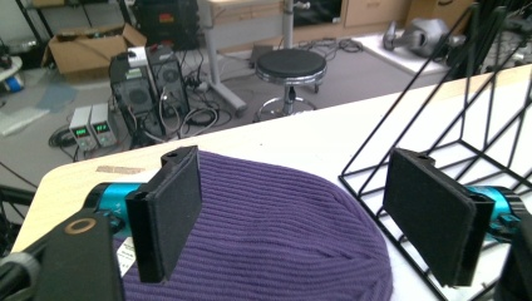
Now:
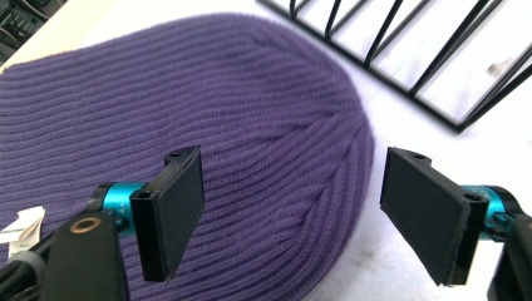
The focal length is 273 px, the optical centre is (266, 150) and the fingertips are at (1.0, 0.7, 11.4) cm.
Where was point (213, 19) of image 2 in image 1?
[313, 177]
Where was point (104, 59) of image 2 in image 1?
[240, 167]
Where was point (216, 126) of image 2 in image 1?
[294, 231]
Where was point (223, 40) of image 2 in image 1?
[315, 190]
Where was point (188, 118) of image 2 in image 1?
[278, 219]
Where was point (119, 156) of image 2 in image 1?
[223, 221]
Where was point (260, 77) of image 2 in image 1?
[330, 218]
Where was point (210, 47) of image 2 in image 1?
[306, 189]
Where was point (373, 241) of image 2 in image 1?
out of view
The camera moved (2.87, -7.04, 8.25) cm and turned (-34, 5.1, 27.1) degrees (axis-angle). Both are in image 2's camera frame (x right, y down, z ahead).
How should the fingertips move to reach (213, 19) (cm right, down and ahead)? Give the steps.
Same point in image 1: (313, 177)
Lens distortion: small
Corrected for the turn = (313, 177) rotated by (34, -5.1, -27.1) degrees = (259, -13)
Parallax in x = 259 - 213 = 46 px
Pixels from centre = 259 - 266 = -7 px
Depth = (focal length * move right - pixels from centre * move ahead) / parallax = (273 * 2.87 - (-7) * 8.25) / 46 = (783.51 - (-57.75)) / 46 = 841.26 / 46 = 18.3 cm
Right of the camera = (x - centre x) * depth / focal length = (213 - 266) * 18.3 / 273 = -3.6 cm
Down from the camera = (y - centre y) * depth / focal length = (19 - 150) * 18.3 / 273 = -8.8 cm
From the fingertips = (right, down, depth) - fingertips = (-3.6, -8.8, 18.3) - (1.0, 0.7, 11.4) = (-4.6, -9.5, 6.9) cm
Between the fingers? no
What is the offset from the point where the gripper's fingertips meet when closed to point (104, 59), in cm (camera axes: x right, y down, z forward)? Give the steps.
Same point in image 1: (240, 167)
Lens distortion: small
Corrected for the turn = (240, 167) rotated by (34, -5.1, -27.1) degrees = (180, 15)
Parallax in x = 180 - 104 = 76 px
Pixels from centre = 180 - 266 = -86 px
Depth = (focal length * move right - pixels from centre * move ahead) / parallax = (273 * 2.87 - (-86) * 8.25) / 76 = (783.51 - (-709.5)) / 76 = 1493.01 / 76 = 19.6 cm
Right of the camera = (x - centre x) * depth / focal length = (104 - 266) * 19.6 / 273 = -11.6 cm
Down from the camera = (y - centre y) * depth / focal length = (59 - 150) * 19.6 / 273 = -6.5 cm
From the fingertips = (right, down, depth) - fingertips = (-11.6, -6.5, 19.6) - (1.0, 0.7, 11.4) = (-12.6, -7.2, 8.2) cm
Between the fingers? no
